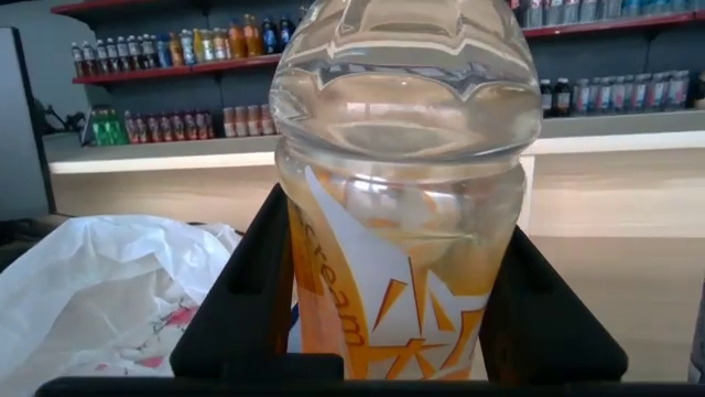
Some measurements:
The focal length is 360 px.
### Checking: how far is pixel (549, 162) from my camera right now?
a: 102.1 cm
b: 49.3 cm
b

### I'd like to know how much farther pixel (28, 244) is than pixel (583, 244) from where the camera is.
a: 6.8 cm
b: 13.8 cm
c: 9.7 cm
d: 19.6 cm
d

### Pixel (51, 85) — depth?
a: 418.2 cm
b: 211.6 cm
c: 107.1 cm
b

### What distance is there between pixel (51, 85) and pixel (581, 204)?
a: 272.4 cm
b: 1068.4 cm
c: 539.4 cm
d: 2116.0 cm
a

### What depth does the camera see pixel (663, 302) at?
a: 18.4 cm
b: 38.8 cm
b

### What's the z-distance of pixel (581, 204) from the camera?
a: 30.7 cm
b: 80.6 cm
c: 19.0 cm
d: 49.7 cm
d

